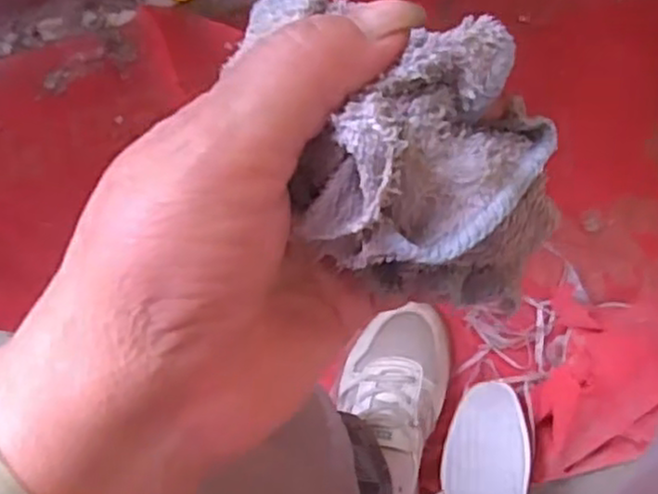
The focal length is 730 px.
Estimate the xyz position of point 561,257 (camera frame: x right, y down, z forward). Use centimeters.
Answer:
(22.1, 1.0, 66.8)

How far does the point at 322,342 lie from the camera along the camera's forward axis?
21.1cm

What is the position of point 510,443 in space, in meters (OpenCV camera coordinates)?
(0.152, 0.165, 0.589)

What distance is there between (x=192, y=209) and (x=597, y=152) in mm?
622

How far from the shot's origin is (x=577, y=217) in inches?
26.77

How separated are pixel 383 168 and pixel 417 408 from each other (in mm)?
476

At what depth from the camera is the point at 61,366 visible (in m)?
0.17

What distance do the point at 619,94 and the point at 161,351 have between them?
65.6cm

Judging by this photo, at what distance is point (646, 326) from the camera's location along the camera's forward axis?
1.964ft

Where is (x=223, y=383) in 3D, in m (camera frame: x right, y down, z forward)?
(-0.023, 0.032, 0.177)

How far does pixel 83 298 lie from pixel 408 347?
0.49 m

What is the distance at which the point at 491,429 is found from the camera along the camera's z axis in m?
0.60

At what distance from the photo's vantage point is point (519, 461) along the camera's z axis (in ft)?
1.90

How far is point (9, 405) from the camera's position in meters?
0.17

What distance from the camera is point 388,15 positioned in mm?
171

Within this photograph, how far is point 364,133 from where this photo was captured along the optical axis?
157 millimetres
